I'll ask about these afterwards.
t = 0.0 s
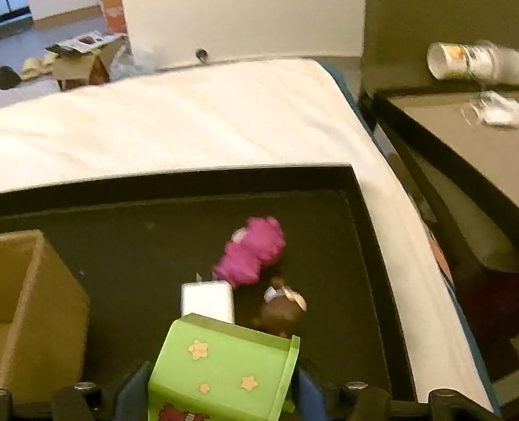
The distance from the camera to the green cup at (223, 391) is 0.112 m.
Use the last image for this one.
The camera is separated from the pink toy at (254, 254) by 0.311 m.
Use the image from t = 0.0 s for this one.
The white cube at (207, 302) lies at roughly 0.288 m from the camera.
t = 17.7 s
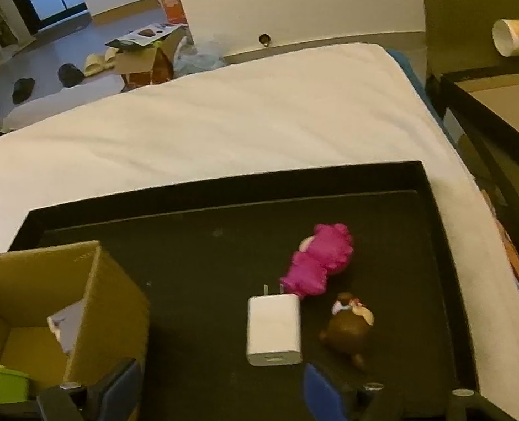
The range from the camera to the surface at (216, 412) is 0.257 m.
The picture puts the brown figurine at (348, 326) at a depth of 0.256 m.
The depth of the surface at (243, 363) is 0.280 m.
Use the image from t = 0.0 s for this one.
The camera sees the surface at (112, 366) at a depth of 0.269 m.
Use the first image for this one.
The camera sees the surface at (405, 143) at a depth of 0.510 m.
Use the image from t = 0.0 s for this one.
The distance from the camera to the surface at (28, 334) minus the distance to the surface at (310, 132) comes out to -0.277 m.
